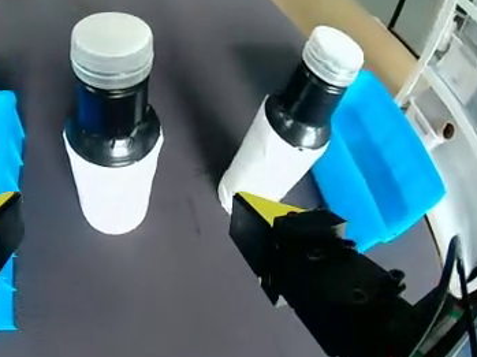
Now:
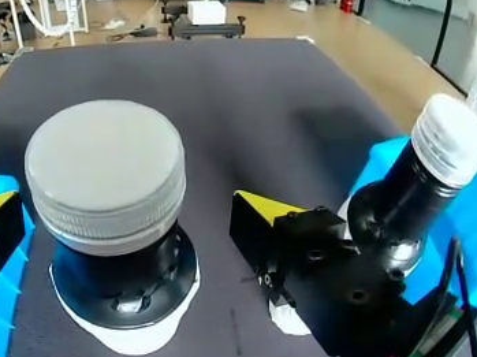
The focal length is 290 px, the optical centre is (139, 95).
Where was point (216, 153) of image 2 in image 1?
[170, 74]
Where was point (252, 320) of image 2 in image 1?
[204, 203]
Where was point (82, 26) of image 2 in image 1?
out of view
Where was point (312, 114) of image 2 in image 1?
[254, 48]
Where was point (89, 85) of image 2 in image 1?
[59, 19]
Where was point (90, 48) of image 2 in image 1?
out of view
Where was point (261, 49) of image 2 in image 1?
out of view
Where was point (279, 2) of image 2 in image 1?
out of view
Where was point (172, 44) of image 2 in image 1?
out of view
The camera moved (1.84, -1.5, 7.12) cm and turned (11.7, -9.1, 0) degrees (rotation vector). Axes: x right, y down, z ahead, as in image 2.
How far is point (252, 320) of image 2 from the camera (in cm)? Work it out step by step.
In image 1: (204, 203)
Lens distortion: too large to triangulate
Estimated depth ≈ 16.3 cm
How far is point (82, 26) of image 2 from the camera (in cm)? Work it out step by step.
In image 1: out of view, so can't triangulate
Estimated depth ≈ 277.9 cm
